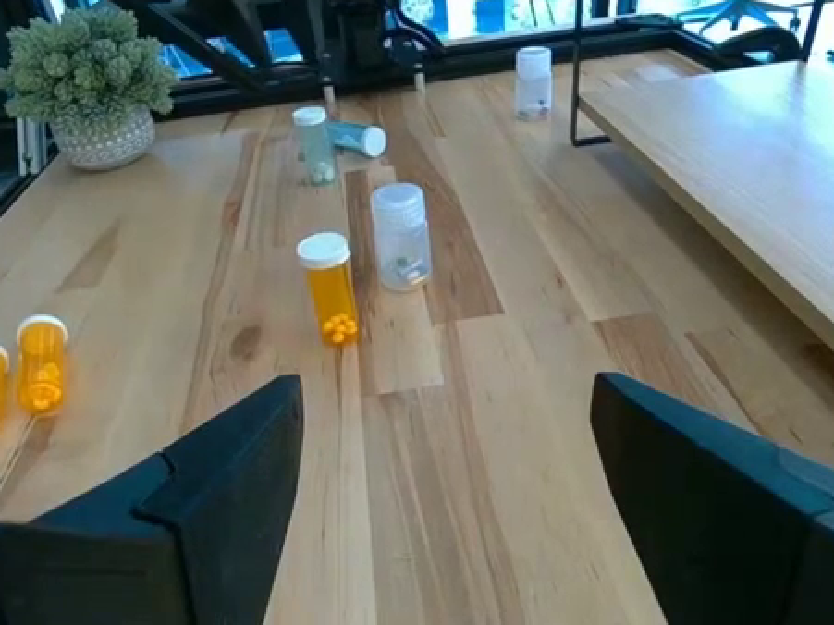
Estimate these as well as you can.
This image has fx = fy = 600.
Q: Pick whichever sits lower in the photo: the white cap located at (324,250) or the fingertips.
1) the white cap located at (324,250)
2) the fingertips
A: 2
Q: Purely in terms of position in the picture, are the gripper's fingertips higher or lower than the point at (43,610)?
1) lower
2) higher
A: 2
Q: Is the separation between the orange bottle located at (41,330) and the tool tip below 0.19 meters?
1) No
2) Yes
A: 1
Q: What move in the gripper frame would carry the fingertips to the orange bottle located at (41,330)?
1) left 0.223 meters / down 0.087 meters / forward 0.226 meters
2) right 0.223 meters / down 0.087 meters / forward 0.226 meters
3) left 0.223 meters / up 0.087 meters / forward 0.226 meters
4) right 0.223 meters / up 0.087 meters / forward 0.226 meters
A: 1
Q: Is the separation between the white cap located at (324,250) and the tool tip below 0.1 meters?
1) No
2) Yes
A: 1
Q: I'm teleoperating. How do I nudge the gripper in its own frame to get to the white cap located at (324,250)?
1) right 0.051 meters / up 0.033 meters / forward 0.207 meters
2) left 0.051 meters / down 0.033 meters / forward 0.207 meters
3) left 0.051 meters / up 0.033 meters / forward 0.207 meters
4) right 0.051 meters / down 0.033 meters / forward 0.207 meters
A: 2
